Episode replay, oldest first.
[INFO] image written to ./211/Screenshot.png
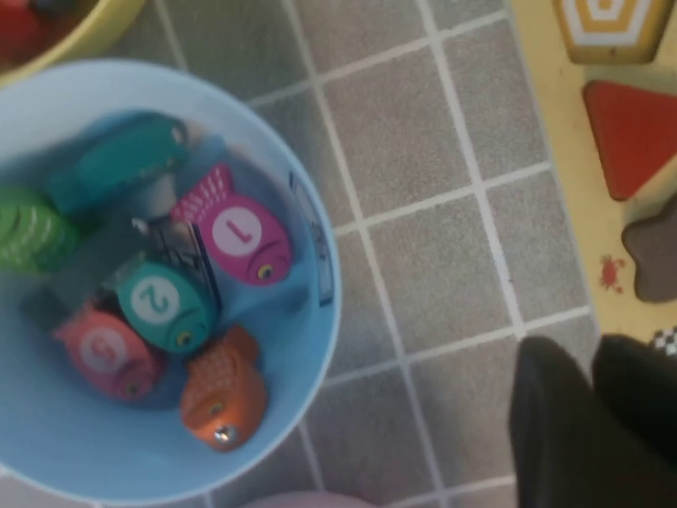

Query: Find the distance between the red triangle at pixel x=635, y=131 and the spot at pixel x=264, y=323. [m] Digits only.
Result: 0.126
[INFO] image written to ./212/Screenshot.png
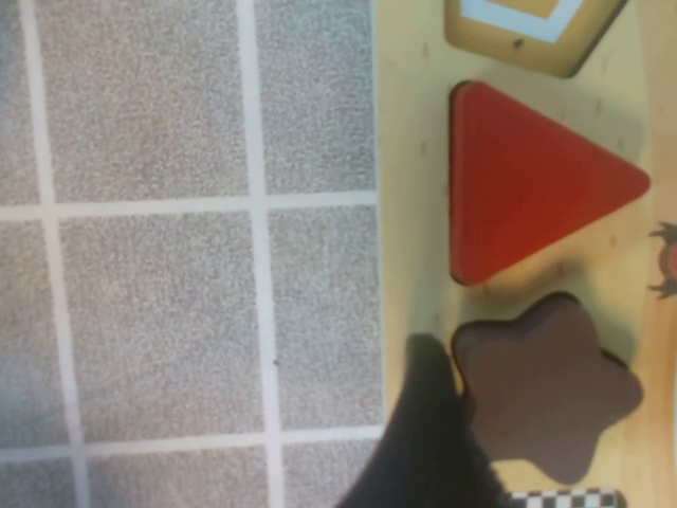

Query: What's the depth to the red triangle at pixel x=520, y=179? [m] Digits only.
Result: 0.111
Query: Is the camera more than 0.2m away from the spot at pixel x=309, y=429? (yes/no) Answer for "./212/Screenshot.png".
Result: No
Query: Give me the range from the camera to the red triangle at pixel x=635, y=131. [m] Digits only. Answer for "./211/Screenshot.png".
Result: 0.187
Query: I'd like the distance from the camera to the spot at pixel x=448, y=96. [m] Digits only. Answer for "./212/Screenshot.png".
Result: 0.114
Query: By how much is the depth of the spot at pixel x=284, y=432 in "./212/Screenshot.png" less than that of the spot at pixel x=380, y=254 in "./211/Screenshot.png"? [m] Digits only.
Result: 0.078
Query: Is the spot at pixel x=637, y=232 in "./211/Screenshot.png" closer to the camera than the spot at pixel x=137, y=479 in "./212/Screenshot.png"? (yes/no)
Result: No
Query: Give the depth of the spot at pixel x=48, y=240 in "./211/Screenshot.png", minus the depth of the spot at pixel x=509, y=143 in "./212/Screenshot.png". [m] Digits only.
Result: 0.076
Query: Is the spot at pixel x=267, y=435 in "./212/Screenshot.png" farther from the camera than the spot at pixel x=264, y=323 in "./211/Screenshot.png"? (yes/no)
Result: No
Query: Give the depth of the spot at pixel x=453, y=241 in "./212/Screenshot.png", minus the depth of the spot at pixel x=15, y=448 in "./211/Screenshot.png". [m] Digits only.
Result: -0.062
